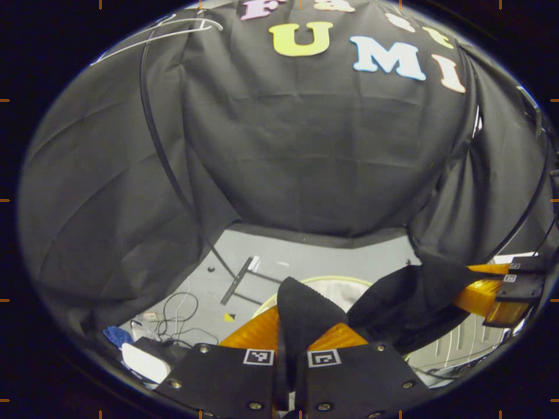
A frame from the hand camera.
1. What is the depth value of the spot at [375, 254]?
96.6 centimeters
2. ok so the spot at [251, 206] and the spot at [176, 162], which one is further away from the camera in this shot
the spot at [251, 206]
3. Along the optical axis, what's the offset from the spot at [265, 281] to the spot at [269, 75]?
-29.2 centimeters
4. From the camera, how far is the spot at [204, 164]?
97.5 centimeters
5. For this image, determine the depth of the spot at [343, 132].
75.2 centimeters
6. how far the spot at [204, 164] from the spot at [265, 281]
80.8 centimeters
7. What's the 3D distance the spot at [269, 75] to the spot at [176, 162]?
66.1 centimeters
